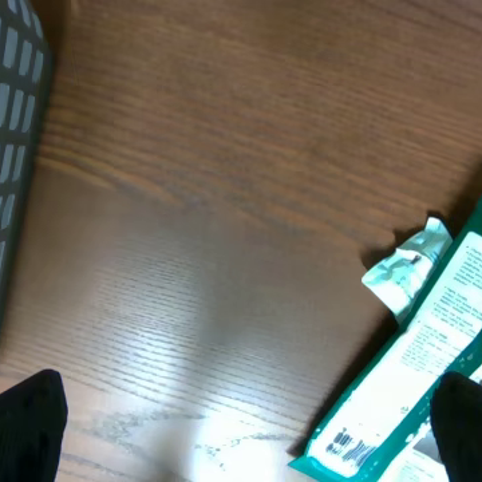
Q1. How far laterally do the gripper fingers have to travel to be aligned with the packet located at 395,279? Report lengths in cm. No need to be exact.
A1. right by 13 cm

Q2. Still short of the packet located at 395,279 after the jaws advance 20 cm straight ahead?
A2. yes

